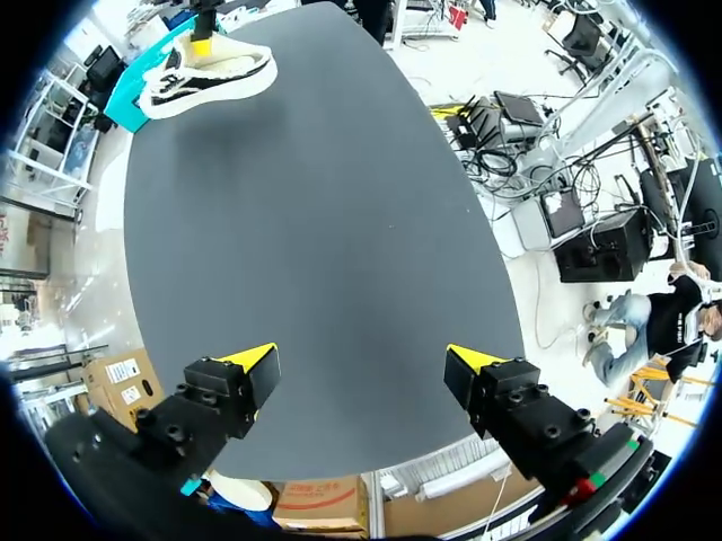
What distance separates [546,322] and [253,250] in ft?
4.888

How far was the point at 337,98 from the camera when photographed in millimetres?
347

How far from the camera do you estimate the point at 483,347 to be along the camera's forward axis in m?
0.322

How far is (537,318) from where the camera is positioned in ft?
3.497

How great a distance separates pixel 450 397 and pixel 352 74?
598 millimetres

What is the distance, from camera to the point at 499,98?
771 mm

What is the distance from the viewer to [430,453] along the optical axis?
12.31 inches

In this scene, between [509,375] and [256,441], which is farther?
[256,441]

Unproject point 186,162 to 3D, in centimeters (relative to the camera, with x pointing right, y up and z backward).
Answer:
(-34.8, 20.2, -34.4)

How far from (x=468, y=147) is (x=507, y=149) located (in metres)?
0.212

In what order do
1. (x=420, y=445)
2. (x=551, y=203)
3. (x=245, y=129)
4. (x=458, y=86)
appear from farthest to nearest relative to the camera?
(x=458, y=86), (x=551, y=203), (x=245, y=129), (x=420, y=445)

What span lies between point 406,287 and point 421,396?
172 millimetres

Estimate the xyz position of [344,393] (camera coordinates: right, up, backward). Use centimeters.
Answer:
(-2.8, -19.4, -32.1)

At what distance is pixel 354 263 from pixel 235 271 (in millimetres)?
186

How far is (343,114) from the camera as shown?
34.4 centimetres

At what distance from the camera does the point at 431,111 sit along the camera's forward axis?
1109mm

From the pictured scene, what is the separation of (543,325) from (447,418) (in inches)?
46.56

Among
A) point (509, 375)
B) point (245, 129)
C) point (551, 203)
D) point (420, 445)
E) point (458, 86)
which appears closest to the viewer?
point (509, 375)

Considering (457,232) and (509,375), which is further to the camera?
(457,232)

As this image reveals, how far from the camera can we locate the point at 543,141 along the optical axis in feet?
2.888

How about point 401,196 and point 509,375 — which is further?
point 401,196

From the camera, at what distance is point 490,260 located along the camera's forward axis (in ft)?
1.081

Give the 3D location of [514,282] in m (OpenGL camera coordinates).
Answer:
(0.790, -0.090, -1.061)
